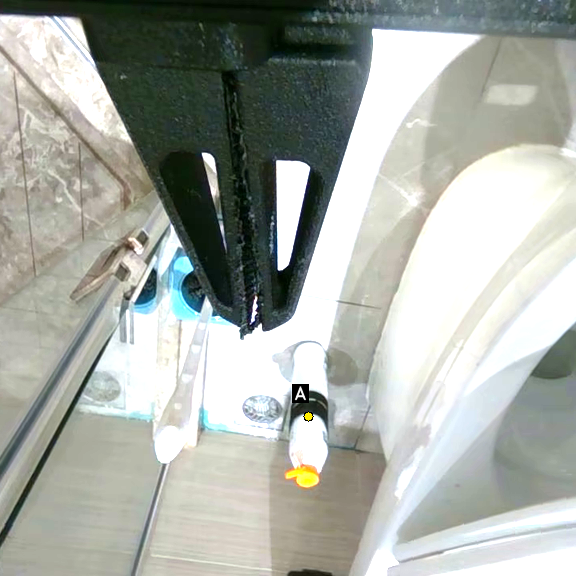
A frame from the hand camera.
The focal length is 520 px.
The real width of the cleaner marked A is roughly 0.06m.
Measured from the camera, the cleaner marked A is 0.78m away.
